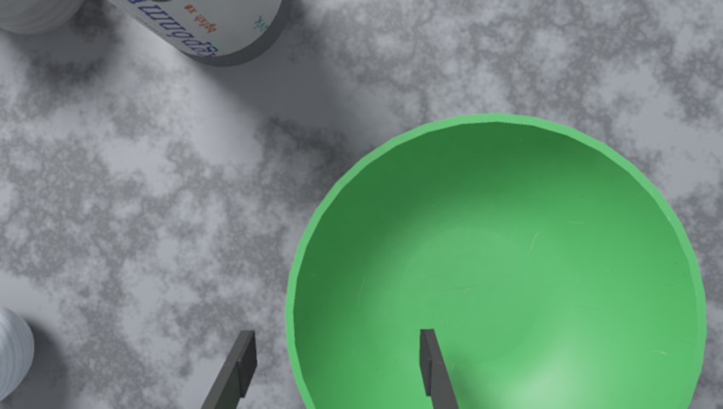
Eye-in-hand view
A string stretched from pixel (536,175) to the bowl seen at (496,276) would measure 4.9 cm.
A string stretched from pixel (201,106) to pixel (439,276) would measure 13.7 cm.
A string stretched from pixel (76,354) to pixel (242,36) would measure 17.2 cm.
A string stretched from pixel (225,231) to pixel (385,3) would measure 13.0 cm.
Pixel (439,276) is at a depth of 19.0 cm.
